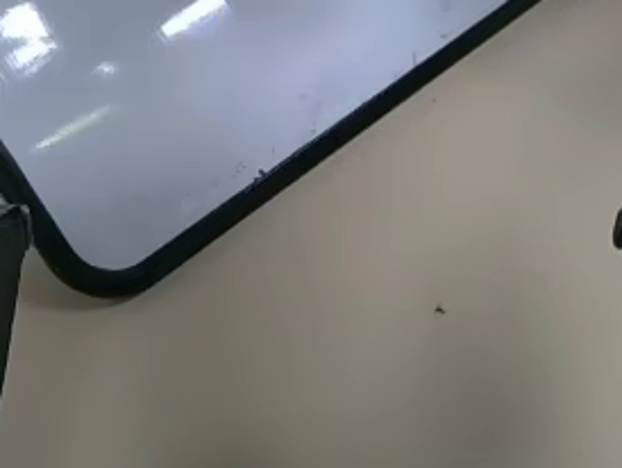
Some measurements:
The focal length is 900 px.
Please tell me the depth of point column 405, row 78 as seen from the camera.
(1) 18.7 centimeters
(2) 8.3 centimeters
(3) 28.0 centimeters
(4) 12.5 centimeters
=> (1) 18.7 centimeters
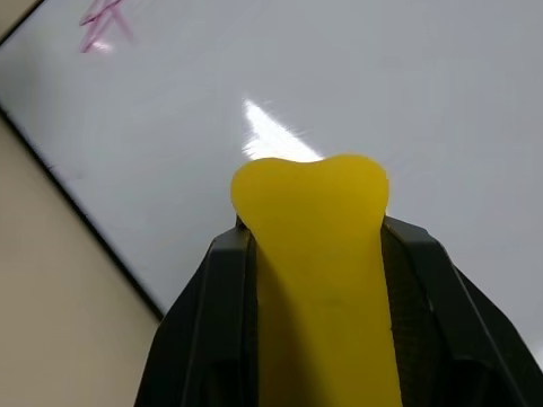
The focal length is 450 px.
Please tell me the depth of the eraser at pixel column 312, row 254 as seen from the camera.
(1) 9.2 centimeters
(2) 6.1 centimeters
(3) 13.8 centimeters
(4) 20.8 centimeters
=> (1) 9.2 centimeters
